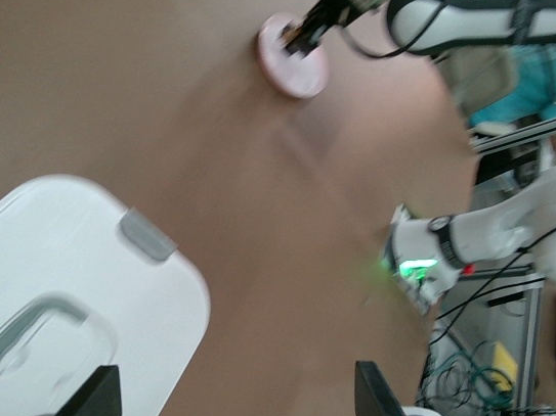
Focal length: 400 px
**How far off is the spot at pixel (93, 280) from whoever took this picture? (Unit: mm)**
374

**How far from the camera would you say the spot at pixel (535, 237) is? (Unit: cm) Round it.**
75

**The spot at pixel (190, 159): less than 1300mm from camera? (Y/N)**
Y

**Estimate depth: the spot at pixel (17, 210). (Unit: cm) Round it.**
35

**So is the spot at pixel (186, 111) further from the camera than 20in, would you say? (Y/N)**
Y

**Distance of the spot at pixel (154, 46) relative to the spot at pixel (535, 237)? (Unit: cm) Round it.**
77

